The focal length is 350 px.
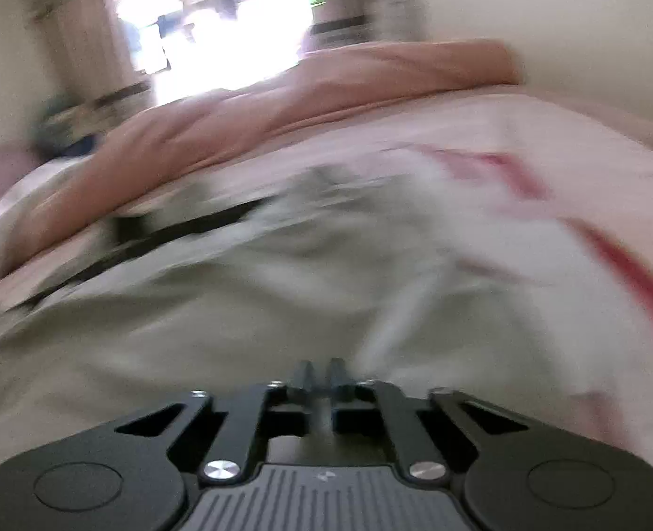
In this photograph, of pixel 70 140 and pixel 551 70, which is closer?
pixel 551 70

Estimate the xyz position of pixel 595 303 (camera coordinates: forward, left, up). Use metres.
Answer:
(0.142, -0.139, -0.016)

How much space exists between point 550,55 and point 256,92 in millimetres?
1278

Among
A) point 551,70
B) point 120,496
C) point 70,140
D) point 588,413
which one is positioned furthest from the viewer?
point 70,140

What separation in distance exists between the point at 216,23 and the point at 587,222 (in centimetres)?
335.7

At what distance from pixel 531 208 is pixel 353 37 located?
2.730 m

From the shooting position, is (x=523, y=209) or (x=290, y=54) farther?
(x=290, y=54)

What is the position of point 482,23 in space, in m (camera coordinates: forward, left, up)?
(1.437, -0.839, 1.330)

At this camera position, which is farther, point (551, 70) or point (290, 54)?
point (290, 54)

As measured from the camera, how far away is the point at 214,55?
8.739 ft

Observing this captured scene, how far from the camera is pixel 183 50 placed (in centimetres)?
256.0

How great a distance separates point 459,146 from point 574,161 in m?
0.136

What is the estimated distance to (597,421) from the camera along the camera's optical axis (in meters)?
0.097

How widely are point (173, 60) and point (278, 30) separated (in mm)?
973

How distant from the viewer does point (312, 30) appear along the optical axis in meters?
2.278

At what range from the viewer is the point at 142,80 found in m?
1.968

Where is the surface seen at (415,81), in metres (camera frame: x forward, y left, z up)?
(0.709, -0.202, 0.422)

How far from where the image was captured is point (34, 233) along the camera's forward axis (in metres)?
0.639

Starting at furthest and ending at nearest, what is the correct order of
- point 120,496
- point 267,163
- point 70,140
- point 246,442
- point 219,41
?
point 219,41 → point 70,140 → point 267,163 → point 246,442 → point 120,496

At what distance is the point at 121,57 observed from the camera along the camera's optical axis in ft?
6.001

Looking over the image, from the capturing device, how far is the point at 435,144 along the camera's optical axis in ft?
1.281

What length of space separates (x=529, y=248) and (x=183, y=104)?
0.766 m

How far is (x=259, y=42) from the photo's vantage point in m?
2.653
